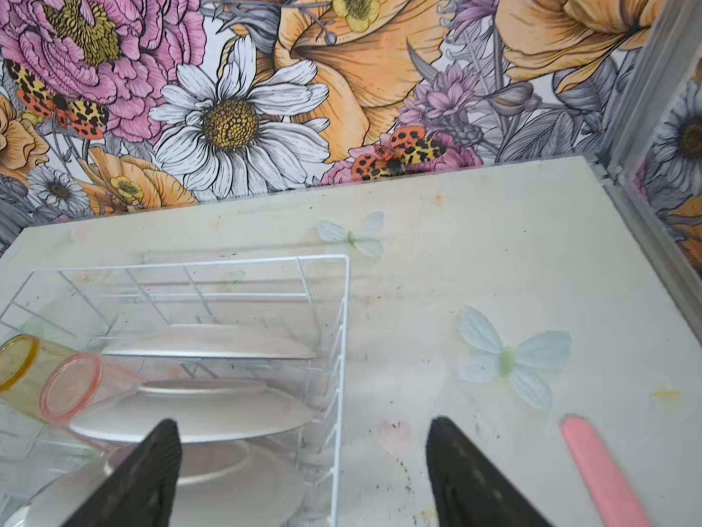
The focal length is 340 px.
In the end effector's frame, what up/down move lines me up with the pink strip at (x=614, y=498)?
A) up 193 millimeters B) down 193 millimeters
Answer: B
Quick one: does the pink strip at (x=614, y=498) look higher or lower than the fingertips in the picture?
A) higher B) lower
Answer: B
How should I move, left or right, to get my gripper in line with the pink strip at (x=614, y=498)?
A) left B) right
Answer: B
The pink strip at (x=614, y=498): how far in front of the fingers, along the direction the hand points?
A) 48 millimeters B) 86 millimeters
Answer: B
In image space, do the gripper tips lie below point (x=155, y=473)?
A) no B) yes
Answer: A
